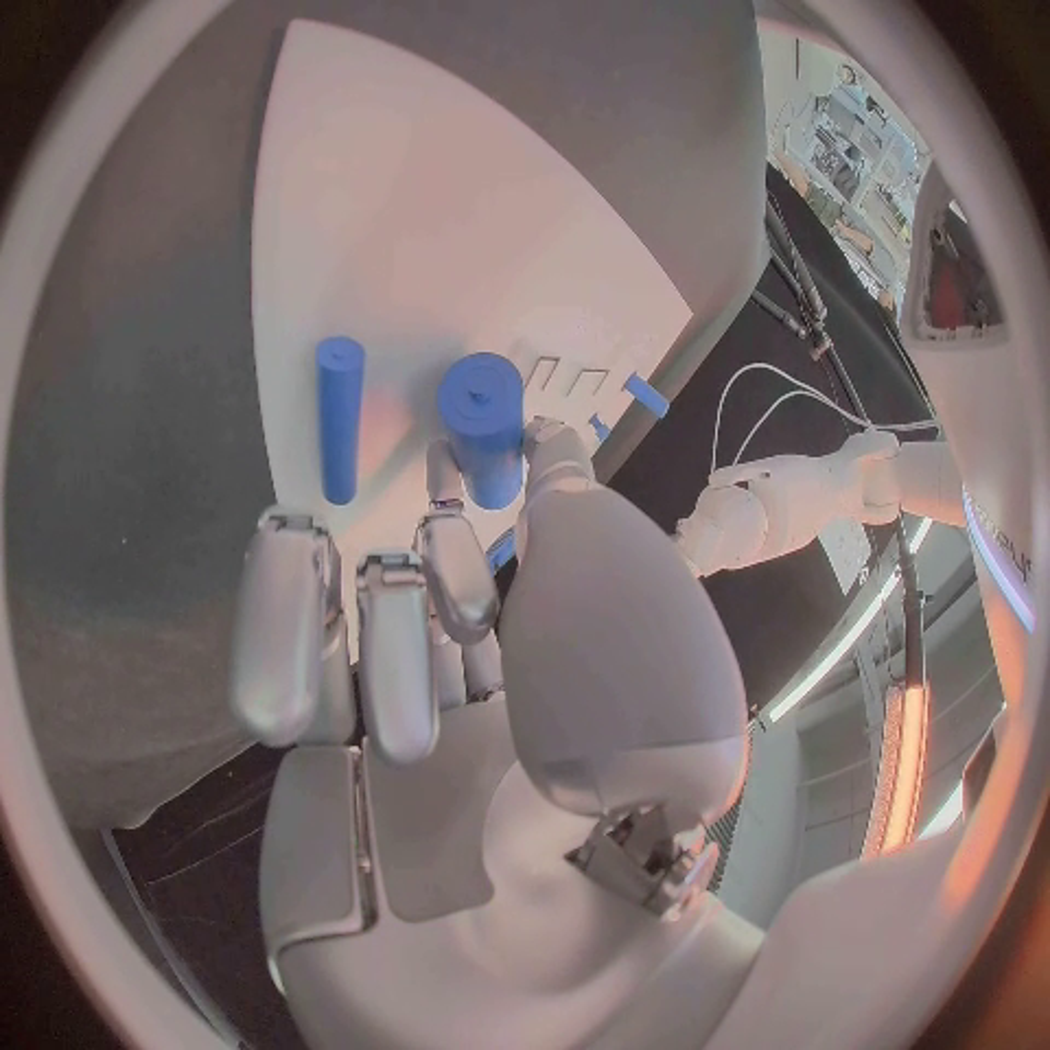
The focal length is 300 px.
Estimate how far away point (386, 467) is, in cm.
13.0
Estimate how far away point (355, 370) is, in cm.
6.9
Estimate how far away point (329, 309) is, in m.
0.063
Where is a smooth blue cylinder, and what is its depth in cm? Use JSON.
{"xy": [340, 362], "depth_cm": 6.7}
